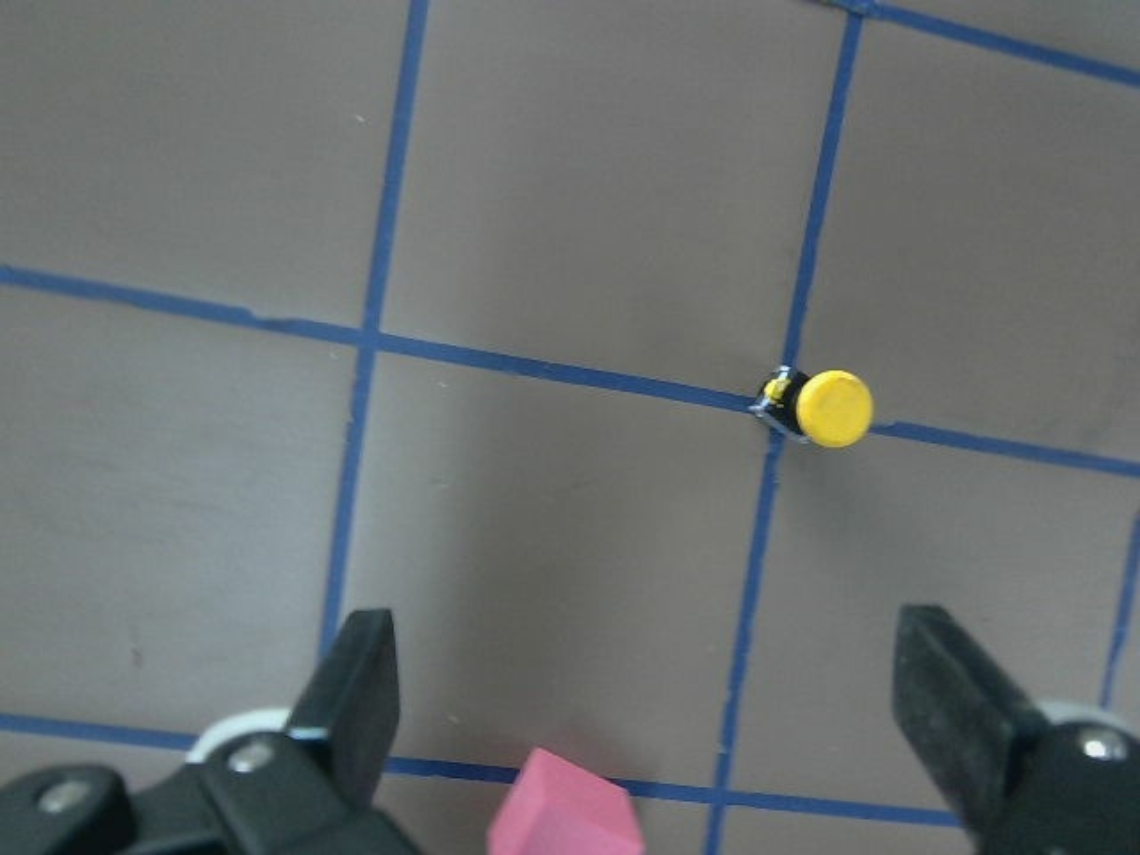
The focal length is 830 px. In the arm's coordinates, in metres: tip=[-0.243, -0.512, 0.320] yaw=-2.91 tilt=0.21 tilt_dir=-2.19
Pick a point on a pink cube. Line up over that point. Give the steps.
Pink cube: pixel (560, 809)
Going straight down, the gripper lands at: (530, 454)
Offset right in the image ≈ 0.008 m
Offset up in the image ≈ -0.176 m
Image right, in the arm's axes = (cos(yaw), sin(yaw)) = (cos(-2.91), sin(-2.91)) = (-0.973, -0.230)
Image up, in the arm's axes = (-sin(yaw), cos(yaw)) = (0.230, -0.973)
Move = offset right * image right + offset up * image up = 0.008 * (-0.973, -0.230) + (-0.176) * (0.230, -0.973) = (-0.048, 0.169) m
Target = tip + move = (-0.243, -0.512) + (-0.048, 0.169) = (-0.291, -0.343) m
Length of the move = sqrt((-0.048)^2 + 0.169^2) = 0.176 m
Lined up before moving (within 0.02 m)? 0.176 >= 0.02, so no
